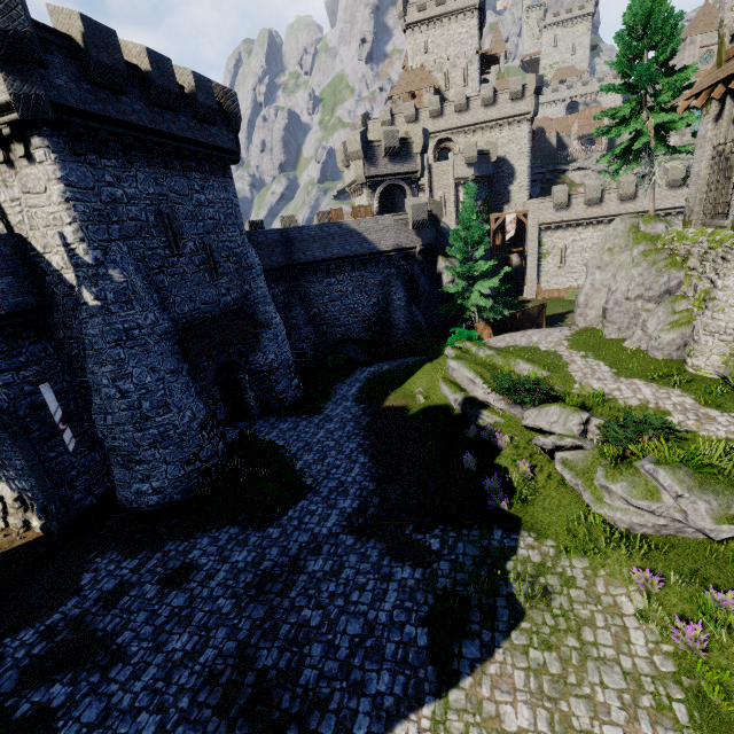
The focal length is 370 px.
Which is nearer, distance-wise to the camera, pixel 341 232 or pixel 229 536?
pixel 229 536

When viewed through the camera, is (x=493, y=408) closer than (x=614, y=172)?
Yes

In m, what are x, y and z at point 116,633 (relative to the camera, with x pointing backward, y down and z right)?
(-10.14, 7.37, -6.92)

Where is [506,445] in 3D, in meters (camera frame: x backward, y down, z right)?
(-14.77, 3.16, 5.61)

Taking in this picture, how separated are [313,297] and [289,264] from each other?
10.5 ft

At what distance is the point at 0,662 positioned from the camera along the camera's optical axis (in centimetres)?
980

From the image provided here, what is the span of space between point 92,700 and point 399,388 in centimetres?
1782

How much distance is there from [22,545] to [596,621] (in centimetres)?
1995

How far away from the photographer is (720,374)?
45.2 feet

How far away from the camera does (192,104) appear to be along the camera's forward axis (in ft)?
54.2

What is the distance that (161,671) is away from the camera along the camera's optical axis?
902cm

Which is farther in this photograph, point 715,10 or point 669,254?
point 715,10

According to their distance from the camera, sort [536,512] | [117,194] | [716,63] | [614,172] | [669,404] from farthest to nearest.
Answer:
[614,172] → [716,63] → [117,194] → [669,404] → [536,512]

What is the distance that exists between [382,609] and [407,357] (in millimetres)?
20494

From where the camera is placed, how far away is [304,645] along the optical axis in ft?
29.2

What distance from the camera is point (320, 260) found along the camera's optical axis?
27.9 meters

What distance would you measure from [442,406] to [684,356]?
10696mm

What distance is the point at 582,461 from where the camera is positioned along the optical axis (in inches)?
465

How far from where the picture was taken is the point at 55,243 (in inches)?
506

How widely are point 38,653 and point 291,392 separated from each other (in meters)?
15.3

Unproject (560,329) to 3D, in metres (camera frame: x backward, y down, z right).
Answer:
(-25.22, -2.56, 13.28)

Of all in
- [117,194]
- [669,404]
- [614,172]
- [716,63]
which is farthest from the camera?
[614,172]

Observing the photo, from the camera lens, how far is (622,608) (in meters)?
8.65
